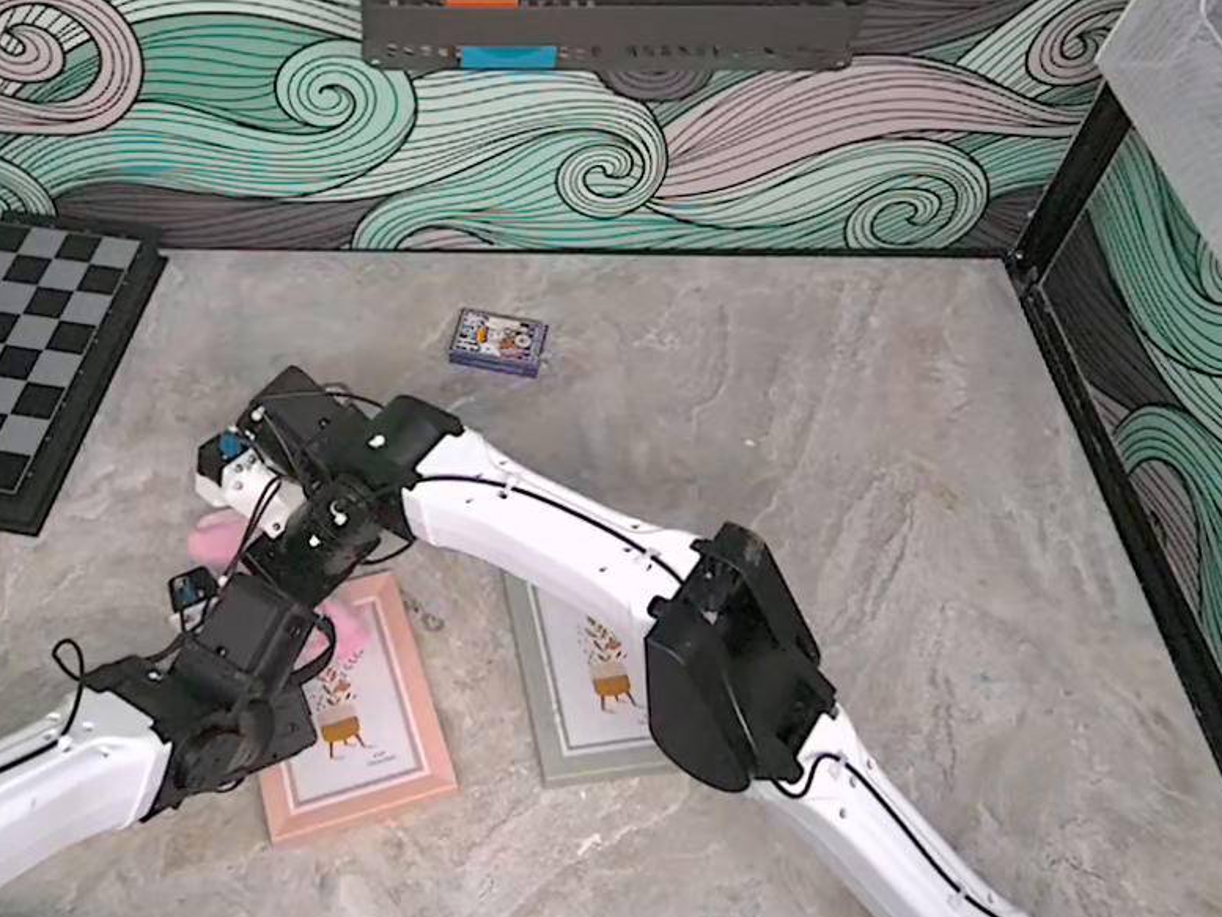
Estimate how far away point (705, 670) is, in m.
0.588
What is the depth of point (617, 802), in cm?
86.7
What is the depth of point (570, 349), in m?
1.164
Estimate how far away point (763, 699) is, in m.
0.627
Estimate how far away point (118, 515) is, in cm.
103.1
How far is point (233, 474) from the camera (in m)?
0.861
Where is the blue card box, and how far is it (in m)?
(483, 342), 1.140 m
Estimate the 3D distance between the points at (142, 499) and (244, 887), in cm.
35.8
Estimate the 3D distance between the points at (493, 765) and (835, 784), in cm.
31.8
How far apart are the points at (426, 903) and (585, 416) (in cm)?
46.3
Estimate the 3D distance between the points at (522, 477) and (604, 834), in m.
0.340
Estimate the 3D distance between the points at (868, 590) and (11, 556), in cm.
74.8
